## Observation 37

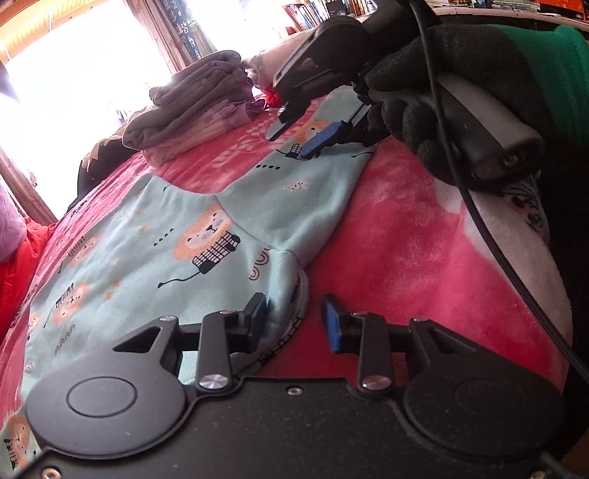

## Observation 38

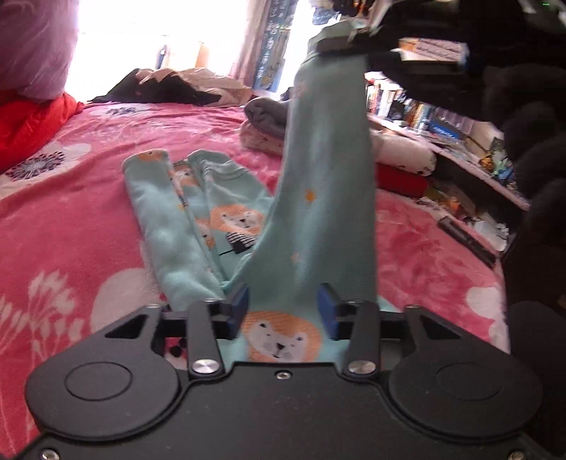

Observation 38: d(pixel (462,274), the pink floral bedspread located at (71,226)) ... 545 mm
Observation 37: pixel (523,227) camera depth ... 113 mm
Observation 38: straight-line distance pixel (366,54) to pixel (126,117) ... 655 mm
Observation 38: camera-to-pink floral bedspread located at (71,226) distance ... 203 mm
